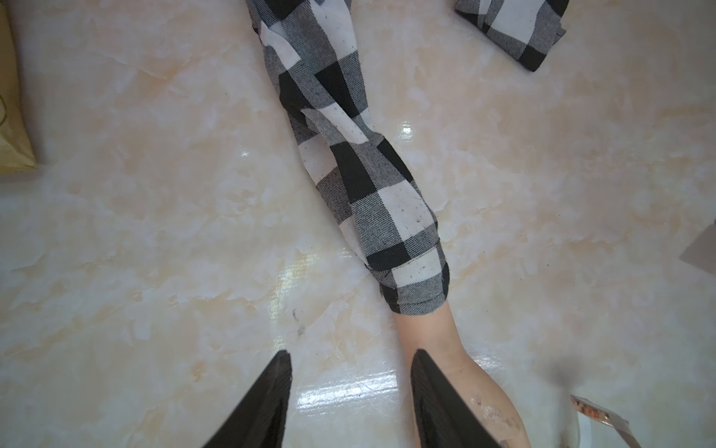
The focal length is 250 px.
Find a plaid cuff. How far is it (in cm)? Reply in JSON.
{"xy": [359, 173], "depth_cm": 16.7}
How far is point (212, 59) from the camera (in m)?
0.232
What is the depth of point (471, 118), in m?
0.249
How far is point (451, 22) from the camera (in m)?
0.258
